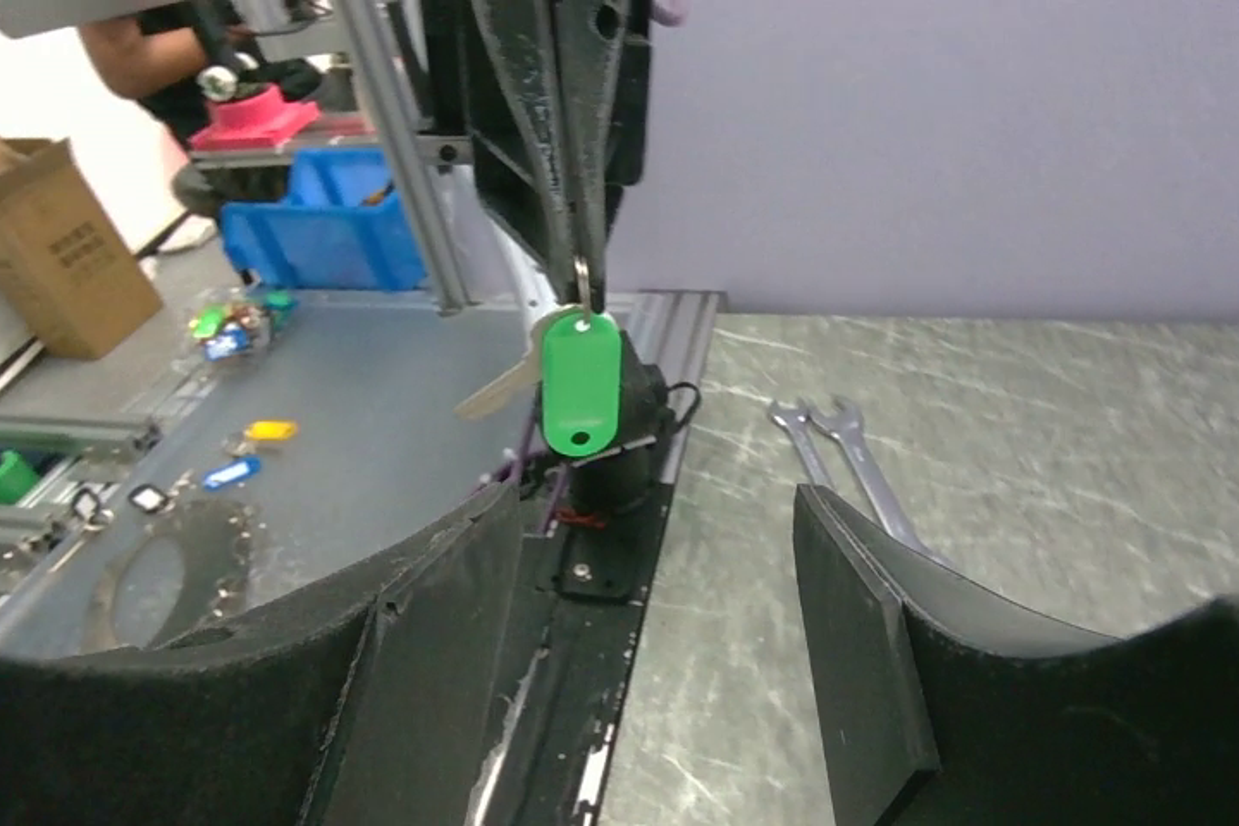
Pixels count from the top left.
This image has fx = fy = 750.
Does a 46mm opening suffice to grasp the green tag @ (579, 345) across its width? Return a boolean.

true

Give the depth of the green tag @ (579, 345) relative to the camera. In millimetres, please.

207mm

